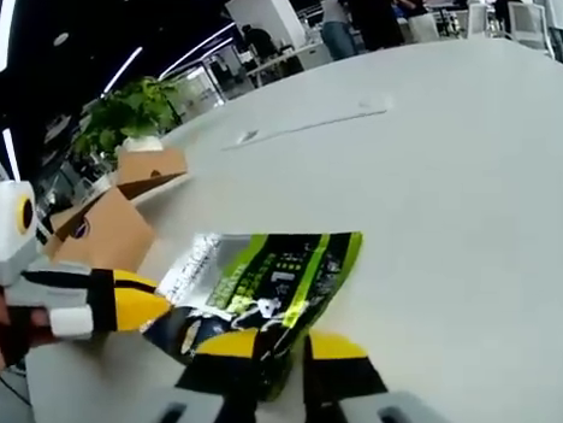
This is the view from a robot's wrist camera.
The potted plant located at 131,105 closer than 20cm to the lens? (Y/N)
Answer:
N
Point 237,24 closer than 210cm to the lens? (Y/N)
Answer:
N
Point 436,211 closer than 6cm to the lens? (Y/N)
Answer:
N
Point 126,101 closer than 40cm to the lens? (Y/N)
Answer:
N
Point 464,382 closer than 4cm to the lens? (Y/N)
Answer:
N
